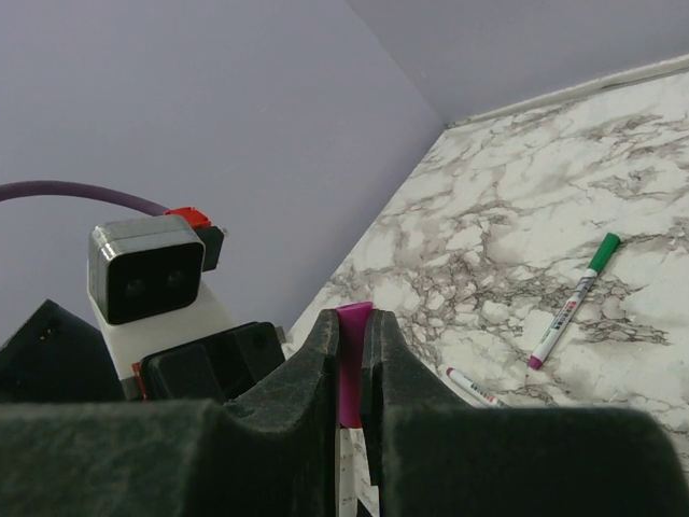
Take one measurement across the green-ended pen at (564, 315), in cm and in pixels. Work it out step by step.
Actual span ≈ 13.9 cm
Edge pixels: (531, 368), (615, 235)
Apparent span = sqrt((615 - 531)^2 + (368 - 235)^2) = 157 px
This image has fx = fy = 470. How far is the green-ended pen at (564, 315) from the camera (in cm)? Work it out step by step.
Distance from the camera = focal length * actual span / apparent span = 470 * 13.9 / 157 = 41.6 cm
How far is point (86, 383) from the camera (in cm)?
24.2
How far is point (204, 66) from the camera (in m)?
0.701
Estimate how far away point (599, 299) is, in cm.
38.5
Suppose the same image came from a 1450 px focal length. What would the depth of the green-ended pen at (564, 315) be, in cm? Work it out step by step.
Distance from the camera = focal length * actual span / apparent span = 1450 * 13.9 / 157 = 128.4 cm
